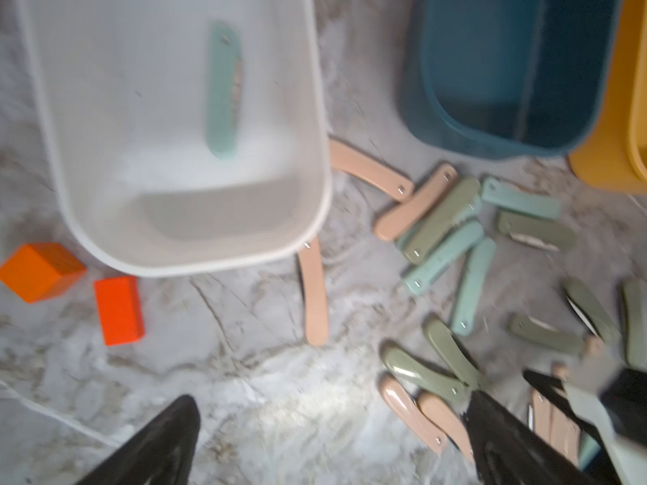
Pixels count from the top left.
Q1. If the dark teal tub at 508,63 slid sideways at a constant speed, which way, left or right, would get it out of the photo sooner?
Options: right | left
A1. right

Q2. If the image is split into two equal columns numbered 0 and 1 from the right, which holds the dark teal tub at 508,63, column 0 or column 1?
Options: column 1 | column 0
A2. column 0

